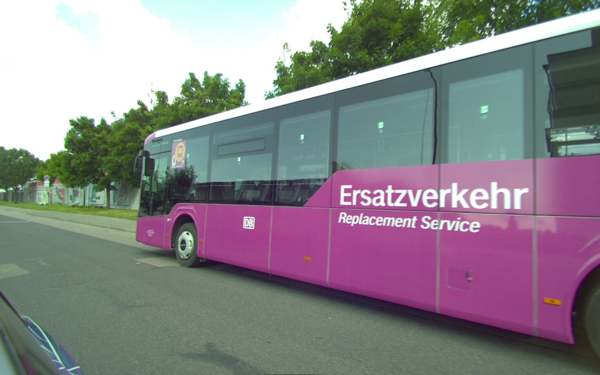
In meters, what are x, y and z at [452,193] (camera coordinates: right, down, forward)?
(1.70, 0.08, 3.38)

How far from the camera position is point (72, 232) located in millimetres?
13803

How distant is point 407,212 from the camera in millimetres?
3660

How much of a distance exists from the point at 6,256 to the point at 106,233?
19.7ft

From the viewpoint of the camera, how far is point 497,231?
3051mm

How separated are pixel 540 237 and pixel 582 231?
0.98ft

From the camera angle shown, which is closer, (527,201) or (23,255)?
(527,201)

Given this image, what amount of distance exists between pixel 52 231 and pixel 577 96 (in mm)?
17897

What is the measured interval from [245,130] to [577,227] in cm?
489

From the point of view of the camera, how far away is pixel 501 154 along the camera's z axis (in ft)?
10.5

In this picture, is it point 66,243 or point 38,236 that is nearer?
point 66,243

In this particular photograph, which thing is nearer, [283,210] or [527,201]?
[527,201]

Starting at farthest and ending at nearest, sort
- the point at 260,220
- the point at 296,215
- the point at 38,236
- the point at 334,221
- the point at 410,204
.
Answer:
1. the point at 38,236
2. the point at 260,220
3. the point at 296,215
4. the point at 334,221
5. the point at 410,204

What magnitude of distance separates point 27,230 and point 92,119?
18.7 meters

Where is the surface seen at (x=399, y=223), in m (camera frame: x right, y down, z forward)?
(1.24, 0.43, 3.72)

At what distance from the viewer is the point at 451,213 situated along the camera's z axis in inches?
132

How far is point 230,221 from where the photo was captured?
5.77 metres

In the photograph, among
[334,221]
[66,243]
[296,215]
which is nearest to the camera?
[334,221]

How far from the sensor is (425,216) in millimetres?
3535

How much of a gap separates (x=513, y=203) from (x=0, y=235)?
1648cm

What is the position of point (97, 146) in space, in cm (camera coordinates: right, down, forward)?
(-1777, -347, 2795)

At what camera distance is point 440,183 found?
3.46 m

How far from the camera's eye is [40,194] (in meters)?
57.3
